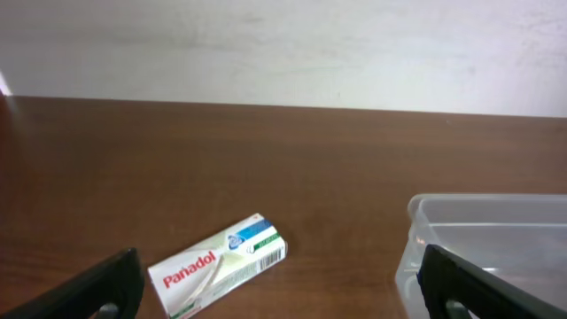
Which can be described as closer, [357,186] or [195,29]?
[357,186]

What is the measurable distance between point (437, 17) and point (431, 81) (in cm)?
12.5

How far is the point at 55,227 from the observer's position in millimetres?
322

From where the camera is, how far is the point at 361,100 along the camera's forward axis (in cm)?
62.0

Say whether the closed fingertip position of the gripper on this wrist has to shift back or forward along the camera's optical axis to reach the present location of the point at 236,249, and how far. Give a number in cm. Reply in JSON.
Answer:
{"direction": "forward", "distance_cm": 17.8}

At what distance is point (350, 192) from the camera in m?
0.399

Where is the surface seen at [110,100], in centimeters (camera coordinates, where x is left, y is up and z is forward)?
(36.9, 12.7, 60.4)

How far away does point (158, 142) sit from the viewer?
1.571 feet

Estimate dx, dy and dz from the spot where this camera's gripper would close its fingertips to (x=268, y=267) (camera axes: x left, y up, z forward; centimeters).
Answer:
(1.5, -7.6, 19.9)

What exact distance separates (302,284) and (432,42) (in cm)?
52.3

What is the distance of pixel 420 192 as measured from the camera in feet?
1.340

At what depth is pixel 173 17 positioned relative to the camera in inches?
20.72

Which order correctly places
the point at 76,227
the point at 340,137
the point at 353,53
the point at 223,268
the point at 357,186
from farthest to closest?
the point at 353,53, the point at 340,137, the point at 357,186, the point at 76,227, the point at 223,268

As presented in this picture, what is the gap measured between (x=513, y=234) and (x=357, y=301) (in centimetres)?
17.3

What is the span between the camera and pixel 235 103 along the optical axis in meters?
0.624

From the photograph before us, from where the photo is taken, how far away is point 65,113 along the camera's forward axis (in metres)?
0.545

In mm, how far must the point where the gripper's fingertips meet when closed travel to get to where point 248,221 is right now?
215

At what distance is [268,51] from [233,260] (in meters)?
0.427

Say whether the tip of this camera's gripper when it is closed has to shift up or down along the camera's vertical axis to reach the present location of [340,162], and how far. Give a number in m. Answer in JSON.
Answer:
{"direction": "up", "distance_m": 0.030}

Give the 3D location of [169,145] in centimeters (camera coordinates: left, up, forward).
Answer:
(18.9, 2.4, 47.3)

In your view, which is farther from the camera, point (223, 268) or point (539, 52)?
point (539, 52)

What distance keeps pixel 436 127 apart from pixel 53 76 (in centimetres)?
78.9

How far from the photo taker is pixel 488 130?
58.6cm

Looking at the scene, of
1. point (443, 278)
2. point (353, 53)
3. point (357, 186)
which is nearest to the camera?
point (443, 278)

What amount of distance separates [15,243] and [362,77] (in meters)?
0.593

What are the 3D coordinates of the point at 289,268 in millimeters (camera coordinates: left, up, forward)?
(-5, -111, 295)

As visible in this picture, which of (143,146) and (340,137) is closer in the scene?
(143,146)
